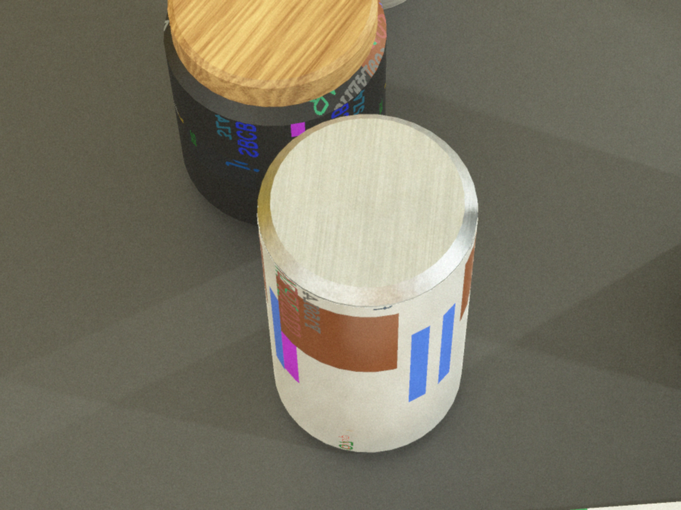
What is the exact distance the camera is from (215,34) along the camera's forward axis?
618 millimetres

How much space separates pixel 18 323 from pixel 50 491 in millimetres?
67

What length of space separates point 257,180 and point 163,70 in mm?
92

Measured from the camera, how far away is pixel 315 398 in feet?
2.028

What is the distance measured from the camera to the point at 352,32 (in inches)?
24.32

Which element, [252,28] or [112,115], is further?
[112,115]

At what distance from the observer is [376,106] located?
655 mm

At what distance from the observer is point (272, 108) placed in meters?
0.623

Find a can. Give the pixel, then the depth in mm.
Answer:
(367, 278), 546 mm

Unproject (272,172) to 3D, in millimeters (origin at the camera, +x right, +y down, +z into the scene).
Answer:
(-20, -25, 565)

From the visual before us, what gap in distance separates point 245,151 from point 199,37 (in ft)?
0.150

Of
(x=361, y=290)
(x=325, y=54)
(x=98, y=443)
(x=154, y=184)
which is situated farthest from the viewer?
(x=154, y=184)

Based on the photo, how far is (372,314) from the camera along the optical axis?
0.551 meters

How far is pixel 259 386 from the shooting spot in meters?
0.664

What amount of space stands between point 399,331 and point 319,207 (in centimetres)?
4.5

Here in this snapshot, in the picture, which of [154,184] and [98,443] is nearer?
[98,443]

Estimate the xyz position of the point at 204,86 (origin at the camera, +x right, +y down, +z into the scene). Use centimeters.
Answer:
(-4.5, -5.6, 62.4)

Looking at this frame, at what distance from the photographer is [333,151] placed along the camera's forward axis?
22.31 inches
